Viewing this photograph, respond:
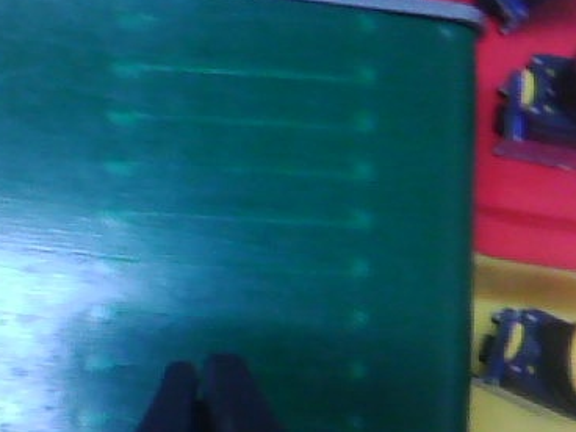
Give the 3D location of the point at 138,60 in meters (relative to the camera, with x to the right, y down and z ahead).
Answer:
(-0.045, -0.047, 0.230)

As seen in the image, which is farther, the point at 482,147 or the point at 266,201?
the point at 482,147

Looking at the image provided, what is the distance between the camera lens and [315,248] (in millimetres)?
232

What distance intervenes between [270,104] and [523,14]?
0.430 feet

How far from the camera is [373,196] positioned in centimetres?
23.8

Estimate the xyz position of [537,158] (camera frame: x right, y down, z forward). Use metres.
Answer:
(0.097, -0.023, 0.318)

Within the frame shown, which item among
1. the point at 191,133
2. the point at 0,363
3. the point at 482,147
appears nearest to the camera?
the point at 0,363

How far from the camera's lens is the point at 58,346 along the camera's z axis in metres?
0.213

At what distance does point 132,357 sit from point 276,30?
10.8 centimetres

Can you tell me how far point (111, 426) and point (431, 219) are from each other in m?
0.112

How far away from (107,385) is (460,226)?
11.6cm

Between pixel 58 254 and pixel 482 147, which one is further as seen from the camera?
pixel 482 147

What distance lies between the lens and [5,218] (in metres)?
0.215

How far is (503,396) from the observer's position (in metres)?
0.301

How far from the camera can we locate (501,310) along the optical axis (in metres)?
0.310

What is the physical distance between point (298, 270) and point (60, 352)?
0.240 ft

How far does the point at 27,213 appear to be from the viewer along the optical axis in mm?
217

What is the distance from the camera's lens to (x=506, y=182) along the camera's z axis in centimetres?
32.3

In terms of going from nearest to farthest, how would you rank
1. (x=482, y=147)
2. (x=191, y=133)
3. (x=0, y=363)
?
(x=0, y=363)
(x=191, y=133)
(x=482, y=147)

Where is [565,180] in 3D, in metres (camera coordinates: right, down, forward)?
(0.111, -0.014, 0.328)

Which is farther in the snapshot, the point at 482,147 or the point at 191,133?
the point at 482,147

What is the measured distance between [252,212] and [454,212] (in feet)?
0.204

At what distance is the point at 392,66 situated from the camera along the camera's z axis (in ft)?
0.806
